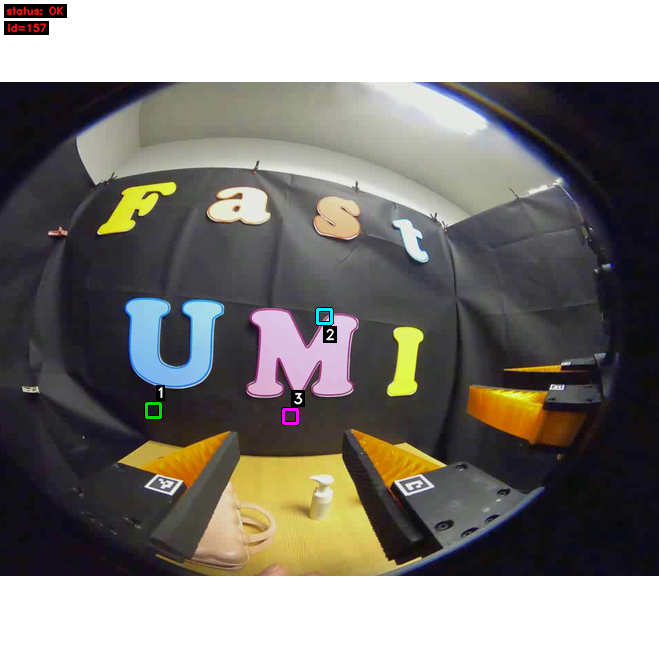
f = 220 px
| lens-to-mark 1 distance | 54.6 cm |
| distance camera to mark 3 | 71.0 cm |
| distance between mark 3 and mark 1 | 50.7 cm |
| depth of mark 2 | 78.8 cm |
